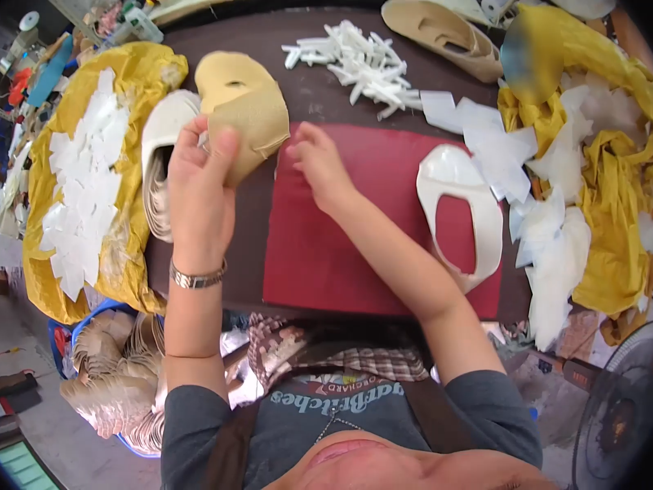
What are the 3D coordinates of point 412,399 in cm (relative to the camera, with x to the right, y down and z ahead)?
(9.2, 16.1, 21.7)

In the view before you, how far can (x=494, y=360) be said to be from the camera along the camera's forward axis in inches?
8.30

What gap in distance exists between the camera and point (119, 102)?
0.353 meters

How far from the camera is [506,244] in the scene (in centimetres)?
38.5

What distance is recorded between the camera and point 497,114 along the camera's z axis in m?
0.345

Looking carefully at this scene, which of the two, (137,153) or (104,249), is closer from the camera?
(104,249)

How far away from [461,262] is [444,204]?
9.6 cm

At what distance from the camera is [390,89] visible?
35.5 centimetres

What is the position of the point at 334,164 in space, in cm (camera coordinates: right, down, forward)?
(1.0, -9.5, 28.8)

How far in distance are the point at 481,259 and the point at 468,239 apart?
4.0 centimetres

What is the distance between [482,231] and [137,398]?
74.9 cm

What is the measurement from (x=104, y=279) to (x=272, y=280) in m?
0.374

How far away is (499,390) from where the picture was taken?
0.173 meters

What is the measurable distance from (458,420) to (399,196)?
31.9 centimetres

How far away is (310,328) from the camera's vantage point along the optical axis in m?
0.460

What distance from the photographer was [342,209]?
0.294 m

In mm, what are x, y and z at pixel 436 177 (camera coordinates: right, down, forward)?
(178, -108, 369)

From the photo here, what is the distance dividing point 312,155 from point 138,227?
354 mm

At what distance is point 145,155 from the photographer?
13.54 inches
